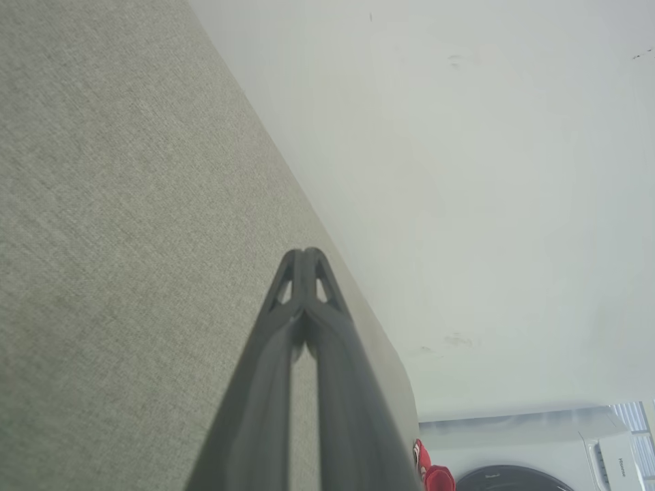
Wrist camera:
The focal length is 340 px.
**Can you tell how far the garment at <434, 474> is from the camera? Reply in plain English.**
That's 0.541m.

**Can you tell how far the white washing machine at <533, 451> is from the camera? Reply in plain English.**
That's 1.077m.

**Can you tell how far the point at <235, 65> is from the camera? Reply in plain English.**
That's 0.524m.

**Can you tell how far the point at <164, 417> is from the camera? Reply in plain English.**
That's 0.174m.

